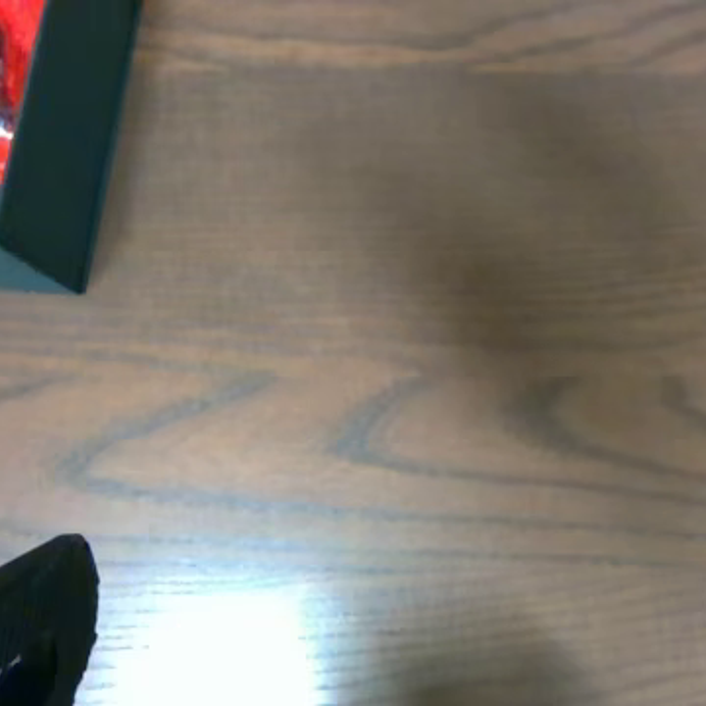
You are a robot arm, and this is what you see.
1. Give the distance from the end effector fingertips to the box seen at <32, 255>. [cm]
26.0
